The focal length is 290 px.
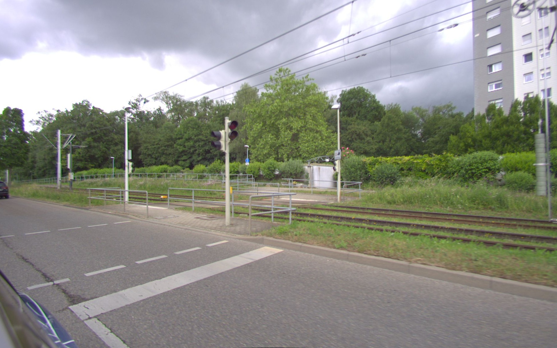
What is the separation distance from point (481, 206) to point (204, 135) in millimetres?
63068

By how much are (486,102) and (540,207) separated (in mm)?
43506

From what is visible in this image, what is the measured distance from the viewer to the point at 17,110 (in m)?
36.1

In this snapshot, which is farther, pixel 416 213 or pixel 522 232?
pixel 416 213

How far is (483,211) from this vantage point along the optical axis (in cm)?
1181

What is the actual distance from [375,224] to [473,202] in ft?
19.9

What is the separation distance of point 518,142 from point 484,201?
26510mm

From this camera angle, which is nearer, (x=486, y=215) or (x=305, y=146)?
(x=486, y=215)

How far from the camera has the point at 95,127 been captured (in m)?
65.5

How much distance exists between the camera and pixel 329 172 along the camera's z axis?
2870 cm

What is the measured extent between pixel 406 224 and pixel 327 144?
134 feet

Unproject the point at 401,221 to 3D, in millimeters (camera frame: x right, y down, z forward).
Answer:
(4491, 1665, 10247)

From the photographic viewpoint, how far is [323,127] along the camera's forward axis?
4963 cm

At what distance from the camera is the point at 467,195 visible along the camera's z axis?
13.1 m

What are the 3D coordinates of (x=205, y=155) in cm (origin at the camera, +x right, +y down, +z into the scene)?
(-1700, -426, 7204)

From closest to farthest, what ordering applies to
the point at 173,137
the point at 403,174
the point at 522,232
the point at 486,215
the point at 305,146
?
the point at 522,232 < the point at 486,215 < the point at 403,174 < the point at 305,146 < the point at 173,137

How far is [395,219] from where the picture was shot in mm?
10966

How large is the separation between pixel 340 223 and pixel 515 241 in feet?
15.6

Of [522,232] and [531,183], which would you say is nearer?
[522,232]

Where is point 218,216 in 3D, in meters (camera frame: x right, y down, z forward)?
(-2.08, 1.59, 10.88)

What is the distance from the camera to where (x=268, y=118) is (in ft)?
163

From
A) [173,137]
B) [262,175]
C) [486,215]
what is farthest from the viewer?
[173,137]

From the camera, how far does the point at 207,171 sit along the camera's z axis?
113 ft
